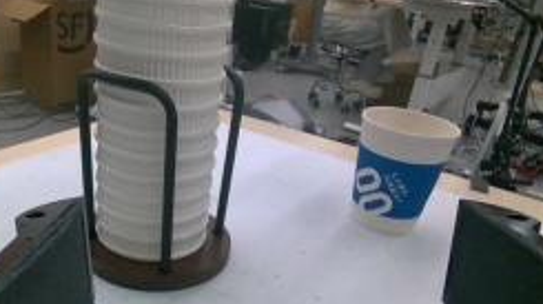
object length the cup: 10.6 centimeters
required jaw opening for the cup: 6.2 centimeters
